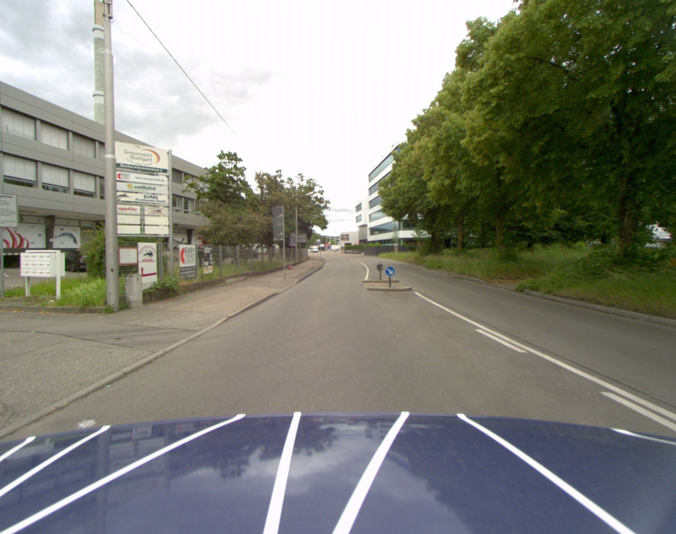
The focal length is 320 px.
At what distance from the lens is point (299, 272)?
27248 millimetres

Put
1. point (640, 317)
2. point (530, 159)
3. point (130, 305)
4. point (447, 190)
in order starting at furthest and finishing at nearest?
point (447, 190)
point (530, 159)
point (640, 317)
point (130, 305)

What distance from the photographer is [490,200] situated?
18.0 metres

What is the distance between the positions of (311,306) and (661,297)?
29.5ft

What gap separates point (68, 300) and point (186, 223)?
109 feet

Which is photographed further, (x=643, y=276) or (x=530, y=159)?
(x=530, y=159)

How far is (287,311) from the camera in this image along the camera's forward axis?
32.0 ft

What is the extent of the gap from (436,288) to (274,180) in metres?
22.2

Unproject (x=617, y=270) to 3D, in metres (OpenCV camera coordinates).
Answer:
(9.23, 0.07, 12.03)

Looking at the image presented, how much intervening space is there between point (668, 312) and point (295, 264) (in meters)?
28.9

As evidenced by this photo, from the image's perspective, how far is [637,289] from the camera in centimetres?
1000

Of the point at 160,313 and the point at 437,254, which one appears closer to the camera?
the point at 160,313

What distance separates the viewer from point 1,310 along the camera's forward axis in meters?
7.02

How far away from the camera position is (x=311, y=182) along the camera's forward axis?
54085mm

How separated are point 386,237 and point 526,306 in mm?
62746

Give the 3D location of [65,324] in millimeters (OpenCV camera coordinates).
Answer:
(-6258, 1314, 6614)

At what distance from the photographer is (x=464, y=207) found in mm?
24724

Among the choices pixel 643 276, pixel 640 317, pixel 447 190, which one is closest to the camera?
pixel 640 317

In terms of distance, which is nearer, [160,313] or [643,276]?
[160,313]

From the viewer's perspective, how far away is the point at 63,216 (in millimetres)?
24373

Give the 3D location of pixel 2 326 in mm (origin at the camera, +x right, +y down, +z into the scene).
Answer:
(-7386, 1314, 6185)

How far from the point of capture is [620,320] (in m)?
9.39

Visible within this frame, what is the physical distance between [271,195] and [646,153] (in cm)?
2467
